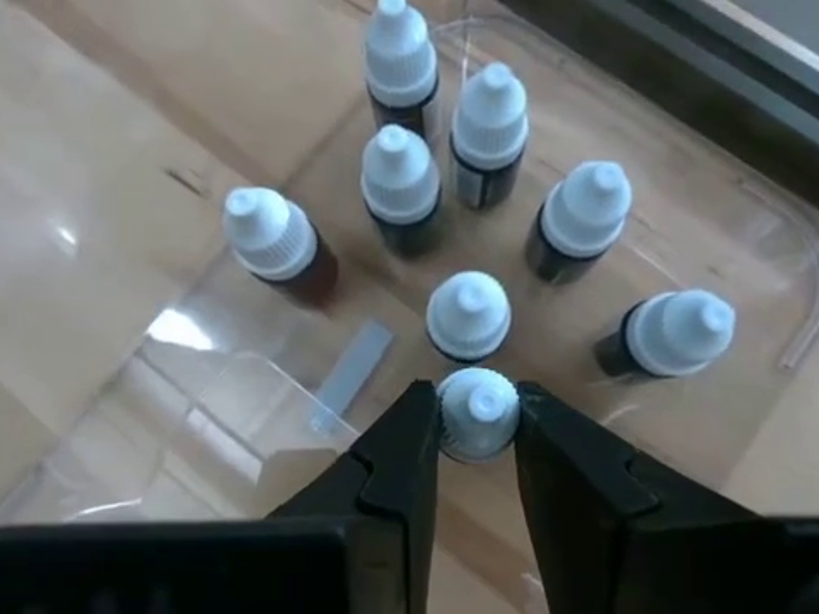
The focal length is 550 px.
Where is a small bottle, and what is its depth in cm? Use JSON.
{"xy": [586, 205], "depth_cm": 11.9}
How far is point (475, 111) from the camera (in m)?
0.120
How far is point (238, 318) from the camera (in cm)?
15.6
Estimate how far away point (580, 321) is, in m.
0.153
